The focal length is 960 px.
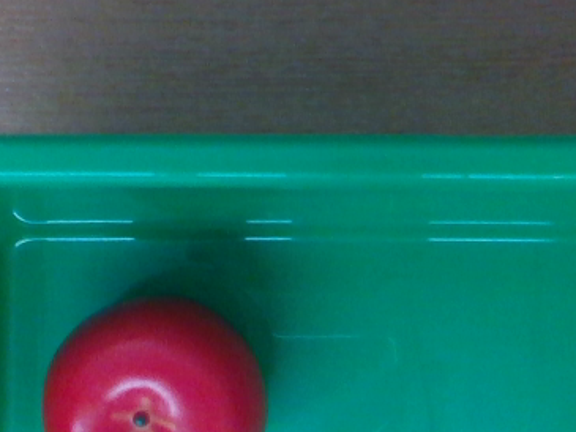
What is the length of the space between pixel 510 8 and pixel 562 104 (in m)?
0.041

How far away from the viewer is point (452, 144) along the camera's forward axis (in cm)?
24.2

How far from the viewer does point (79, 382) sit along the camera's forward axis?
0.307 m

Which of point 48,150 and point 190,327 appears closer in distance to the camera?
point 48,150

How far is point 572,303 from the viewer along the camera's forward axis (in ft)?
1.206

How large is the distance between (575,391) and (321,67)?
0.157m

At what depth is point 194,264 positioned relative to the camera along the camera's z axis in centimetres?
36.9

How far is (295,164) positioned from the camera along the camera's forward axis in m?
0.242

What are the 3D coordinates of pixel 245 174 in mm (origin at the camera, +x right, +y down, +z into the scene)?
(-11, -11, 242)

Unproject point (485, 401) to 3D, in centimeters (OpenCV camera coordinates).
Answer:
(7.5, 7.1, 37.0)

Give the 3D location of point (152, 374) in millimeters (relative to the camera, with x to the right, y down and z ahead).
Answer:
(-43, 50, 304)

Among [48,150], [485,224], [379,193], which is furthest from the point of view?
[485,224]

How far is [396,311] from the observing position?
369 millimetres

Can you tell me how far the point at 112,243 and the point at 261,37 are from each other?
97 mm

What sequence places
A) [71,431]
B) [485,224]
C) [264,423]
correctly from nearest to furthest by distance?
[71,431] → [264,423] → [485,224]

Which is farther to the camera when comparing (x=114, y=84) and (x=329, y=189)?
(x=114, y=84)

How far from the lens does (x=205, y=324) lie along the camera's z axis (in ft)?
1.056

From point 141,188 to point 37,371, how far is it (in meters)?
0.152

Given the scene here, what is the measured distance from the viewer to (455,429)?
1.215 feet

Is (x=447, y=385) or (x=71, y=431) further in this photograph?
(x=447, y=385)

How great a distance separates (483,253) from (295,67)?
0.330ft

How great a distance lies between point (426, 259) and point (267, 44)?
102 mm

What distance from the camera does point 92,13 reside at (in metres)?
0.368
